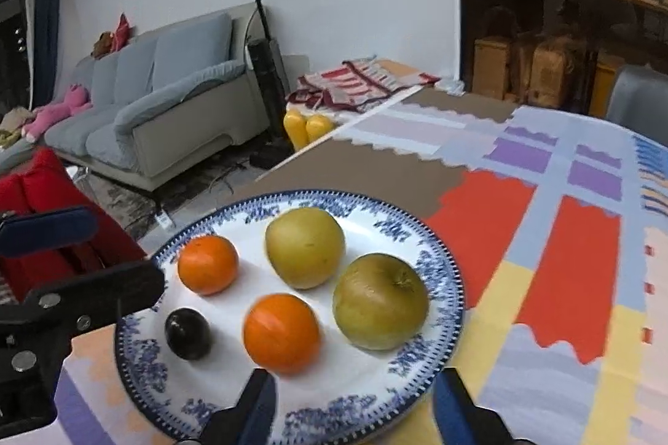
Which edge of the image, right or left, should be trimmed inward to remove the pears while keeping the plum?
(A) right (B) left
A
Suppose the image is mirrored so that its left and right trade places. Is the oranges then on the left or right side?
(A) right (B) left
A
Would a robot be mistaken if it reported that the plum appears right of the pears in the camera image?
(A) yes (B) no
A
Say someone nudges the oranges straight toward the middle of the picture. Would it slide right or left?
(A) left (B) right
B
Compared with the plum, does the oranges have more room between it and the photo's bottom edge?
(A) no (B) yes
B
